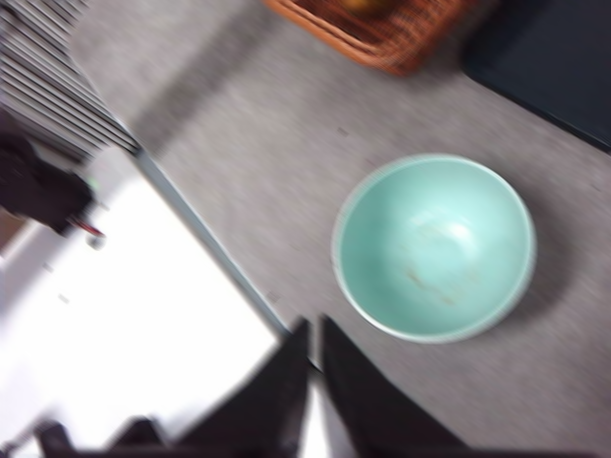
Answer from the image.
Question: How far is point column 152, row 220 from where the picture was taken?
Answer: 17.1 inches

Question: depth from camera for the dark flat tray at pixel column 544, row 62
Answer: 12.9 inches

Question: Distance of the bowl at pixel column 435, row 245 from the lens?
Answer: 12.5 inches

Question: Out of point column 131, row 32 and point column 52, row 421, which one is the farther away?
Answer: point column 131, row 32

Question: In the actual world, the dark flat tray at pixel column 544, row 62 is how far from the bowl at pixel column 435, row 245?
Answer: 6.4 inches

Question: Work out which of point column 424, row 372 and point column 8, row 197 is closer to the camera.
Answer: point column 424, row 372

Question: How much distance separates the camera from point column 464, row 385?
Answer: 11.2 inches

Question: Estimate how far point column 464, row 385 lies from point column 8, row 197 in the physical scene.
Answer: 16.1 inches

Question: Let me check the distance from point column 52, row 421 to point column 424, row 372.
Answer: 13.6 inches

